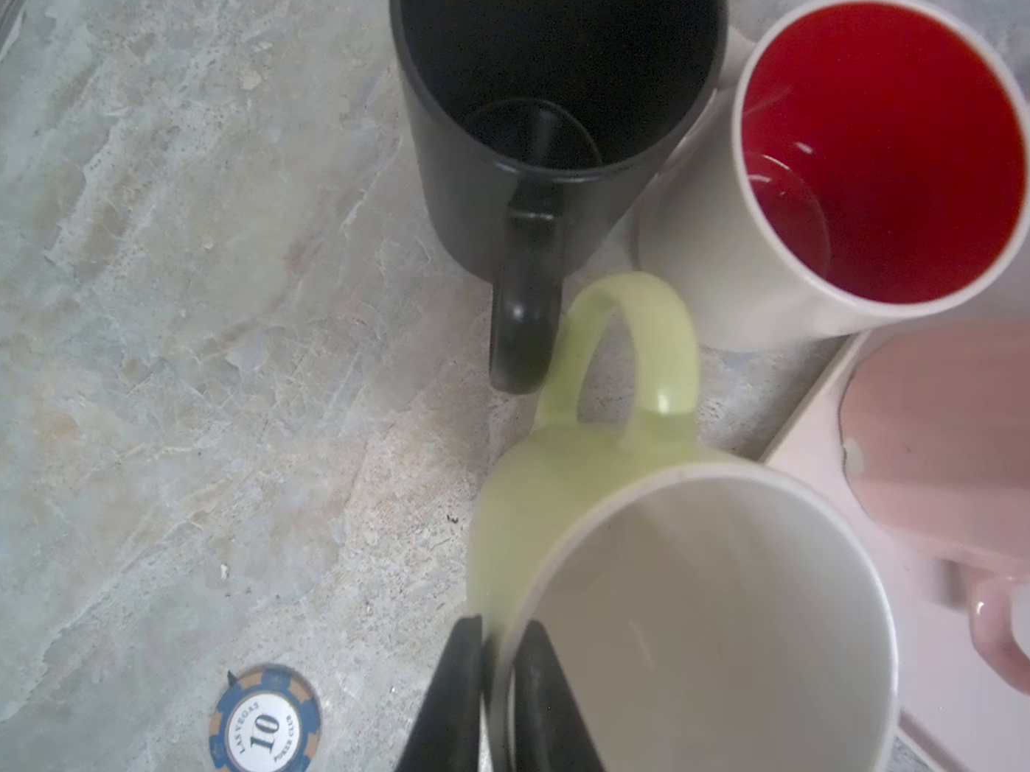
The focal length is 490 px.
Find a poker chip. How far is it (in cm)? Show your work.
Position in the image: (267, 718)
Edge pixels: (211, 718), (321, 718)
Span in pixels = 321 − 211 = 110 px
Physical span ≈ 4.1 cm
Depth = focal length × physical span ÷ span in pixels = 490 × 4.1 ÷ 110 = 18.3 cm
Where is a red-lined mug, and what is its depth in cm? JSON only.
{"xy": [882, 147], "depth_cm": 16.4}
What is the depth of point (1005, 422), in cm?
13.9
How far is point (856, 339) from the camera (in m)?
0.193
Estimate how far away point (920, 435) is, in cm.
16.5
